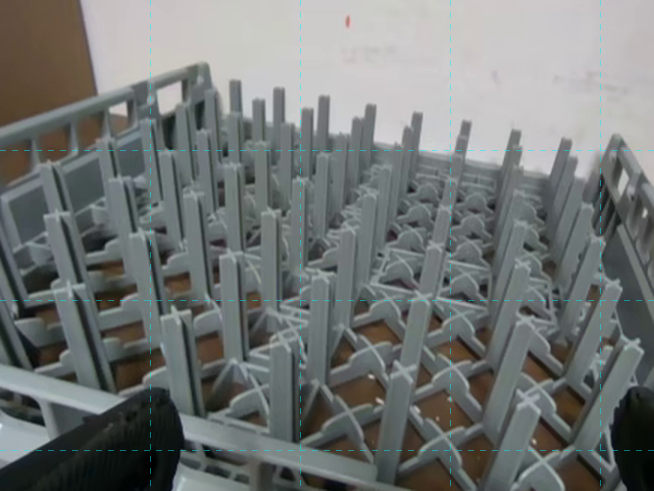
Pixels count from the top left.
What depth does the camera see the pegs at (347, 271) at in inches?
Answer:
13.3in
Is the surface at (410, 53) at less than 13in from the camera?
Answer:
no
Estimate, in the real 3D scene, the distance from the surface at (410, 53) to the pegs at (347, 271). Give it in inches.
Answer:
12.8in
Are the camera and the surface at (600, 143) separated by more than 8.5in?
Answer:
yes
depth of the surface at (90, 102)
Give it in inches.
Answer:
17.5in
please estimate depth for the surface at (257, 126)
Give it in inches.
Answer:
23.1in
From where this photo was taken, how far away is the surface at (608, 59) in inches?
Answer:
18.9in
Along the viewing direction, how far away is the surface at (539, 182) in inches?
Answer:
21.3in
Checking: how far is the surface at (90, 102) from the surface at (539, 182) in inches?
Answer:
18.1in
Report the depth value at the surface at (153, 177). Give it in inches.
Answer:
19.6in
